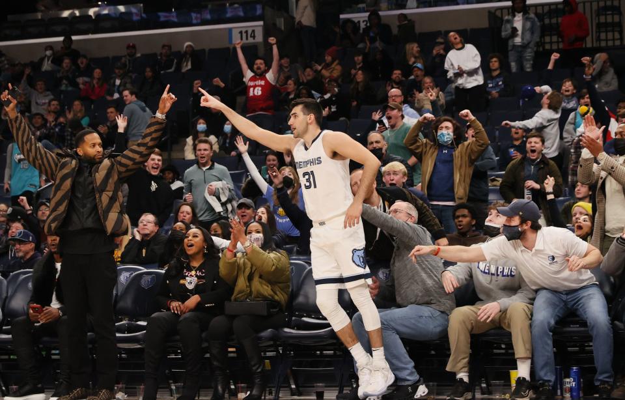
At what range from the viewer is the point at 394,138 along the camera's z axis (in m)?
8.68

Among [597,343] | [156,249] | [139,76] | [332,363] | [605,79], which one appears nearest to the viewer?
[597,343]

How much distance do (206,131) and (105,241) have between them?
19.8 ft

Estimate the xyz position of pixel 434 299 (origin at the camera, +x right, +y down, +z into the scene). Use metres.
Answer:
(0.86, 0.70, 6.00)

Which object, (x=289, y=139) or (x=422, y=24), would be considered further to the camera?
(x=422, y=24)

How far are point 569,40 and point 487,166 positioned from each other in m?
5.91

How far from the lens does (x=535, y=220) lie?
5777 mm

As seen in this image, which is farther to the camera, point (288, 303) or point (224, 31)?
point (224, 31)

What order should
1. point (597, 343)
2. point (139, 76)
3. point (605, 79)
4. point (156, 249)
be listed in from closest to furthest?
point (597, 343) < point (156, 249) < point (605, 79) < point (139, 76)

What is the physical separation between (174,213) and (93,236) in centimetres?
397

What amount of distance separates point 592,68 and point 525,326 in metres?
5.68

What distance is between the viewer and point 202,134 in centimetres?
1145

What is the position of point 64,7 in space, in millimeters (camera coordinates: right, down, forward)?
(-5447, -4219, 18609)

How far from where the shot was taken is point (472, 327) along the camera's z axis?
19.1 ft

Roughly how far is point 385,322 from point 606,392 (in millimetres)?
1487

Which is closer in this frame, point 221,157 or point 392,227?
point 392,227

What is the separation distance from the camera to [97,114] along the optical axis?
13.6 m

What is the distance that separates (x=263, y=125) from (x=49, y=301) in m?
5.28

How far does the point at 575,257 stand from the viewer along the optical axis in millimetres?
5543

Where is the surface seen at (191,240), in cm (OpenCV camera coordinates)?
(-94, 31, 660)

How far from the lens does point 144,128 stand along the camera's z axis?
1173 cm

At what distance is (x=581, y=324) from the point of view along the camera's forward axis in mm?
5809

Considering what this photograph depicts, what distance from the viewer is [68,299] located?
576 centimetres
